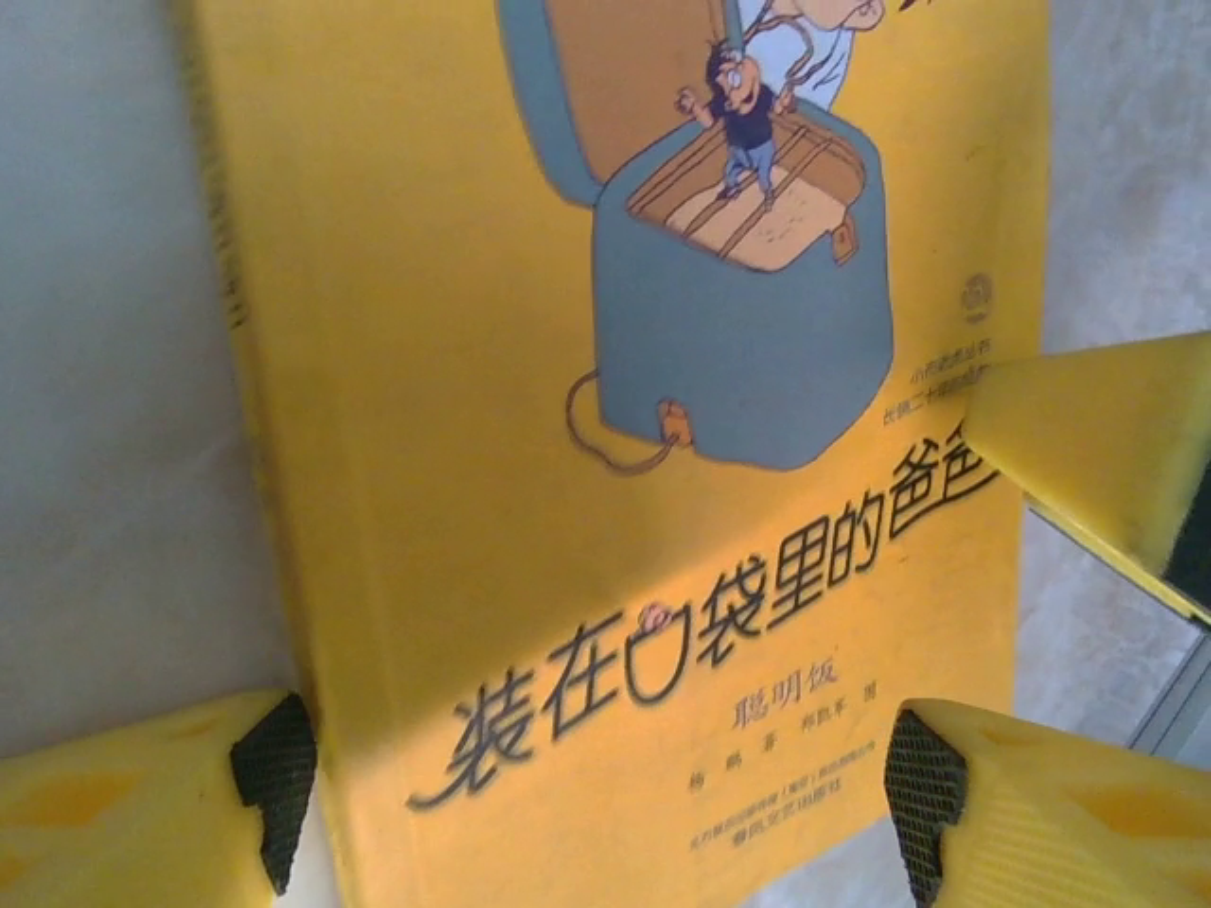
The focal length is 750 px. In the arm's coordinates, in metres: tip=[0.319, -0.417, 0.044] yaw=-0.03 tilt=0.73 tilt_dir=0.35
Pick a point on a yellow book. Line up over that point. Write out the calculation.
Yellow book: pixel (625, 297)
Spot straight below the gripper: (529, 684)
Gap right in the picture: about 0.014 m
Gap up in the picture: about 0.054 m
Picture right, in the arm's axes = (cos(yaw), sin(yaw)) = (cos(-0.03), sin(-0.03)) = (1.000, -0.030)
Picture up, in the arm's axes = (-sin(yaw), cos(yaw)) = (0.030, 1.000)
Move = gap right * picture right + gap up * picture up = 0.014 * (1.000, -0.030) + 0.054 * (0.030, 1.000) = (0.016, 0.054) m
Target = tip + move = (0.319, -0.417) + (0.016, 0.054) = (0.335, -0.363) m
Distance to move = sqrt(0.016^2 + 0.054^2) = 0.056 m
Lined up to begin with (within 0.02 m)? 0.056 >= 0.02, so no
